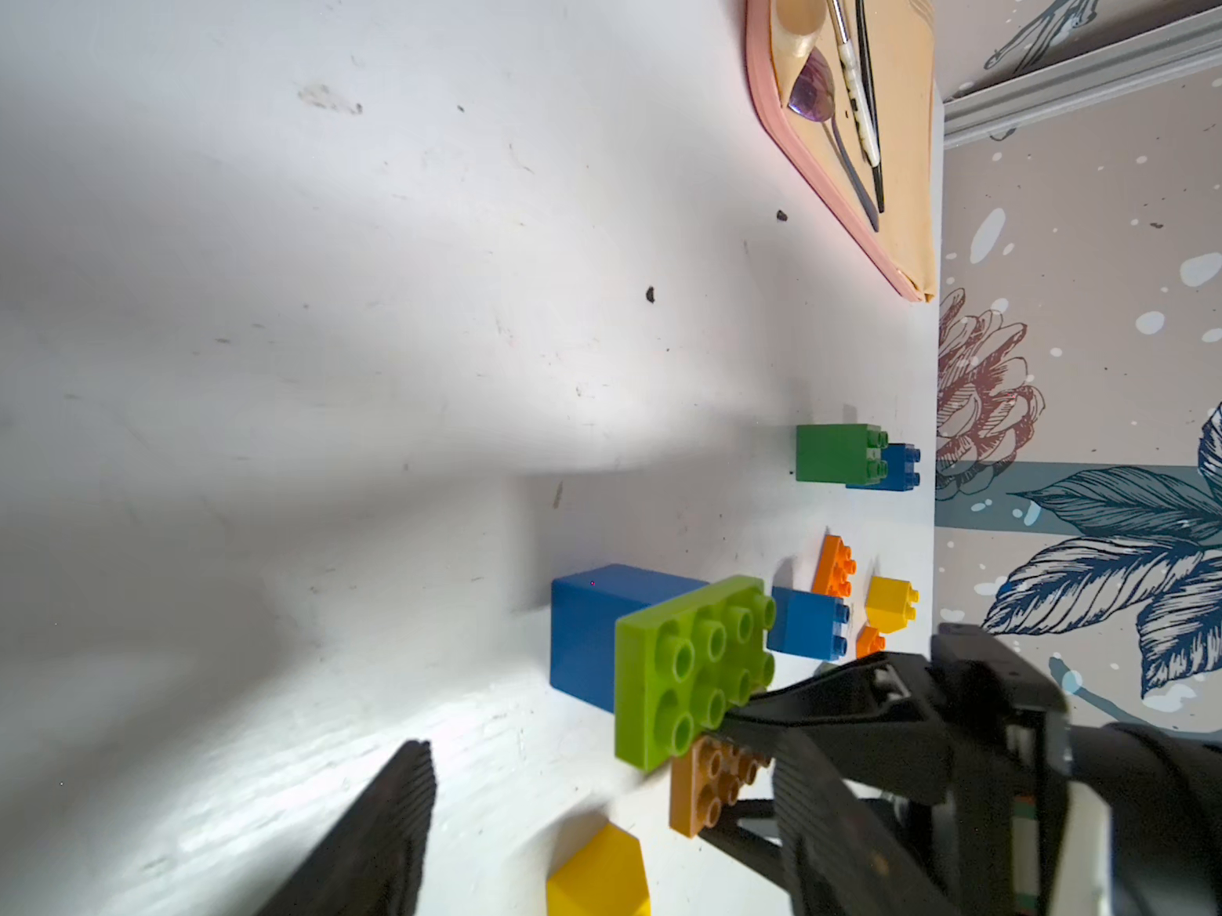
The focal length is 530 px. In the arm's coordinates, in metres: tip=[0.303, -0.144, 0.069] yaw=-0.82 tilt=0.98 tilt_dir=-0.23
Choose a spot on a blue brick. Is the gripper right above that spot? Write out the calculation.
Blue brick: at (586, 628)
Spot straight below the gripper: (425, 681)
Error right in the image ≈ 0.044 m
Error up in the image ≈ 0.004 m
Image right, in the arm's axes = (cos(yaw), sin(yaw)) = (cos(-0.82), sin(-0.82)) = (0.682, -0.731)
Image up, in the arm's axes = (-sin(yaw), cos(yaw)) = (0.731, 0.682)
Move = error right · image right + error up · image up = 0.044 · (0.682, -0.731) + 0.004 · (0.731, 0.682) = (0.033, -0.029) m
New position = tip + move = (0.303, -0.144) + (0.033, -0.029) = (0.336, -0.173) m
Length of the move = √(0.033² + (-0.029)²) = 0.044 m
Lined up (within 0.02 m)? 0.044 ≥ 0.02, so no
